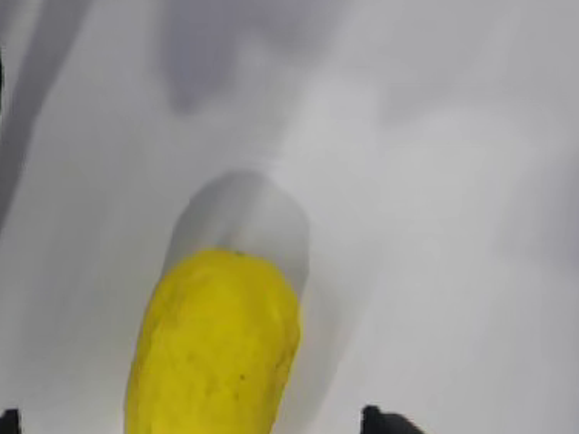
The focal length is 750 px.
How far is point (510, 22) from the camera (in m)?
0.217
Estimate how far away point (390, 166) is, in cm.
22.2
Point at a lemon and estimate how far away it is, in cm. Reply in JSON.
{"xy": [217, 340], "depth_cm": 19.2}
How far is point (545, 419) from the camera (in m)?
0.217
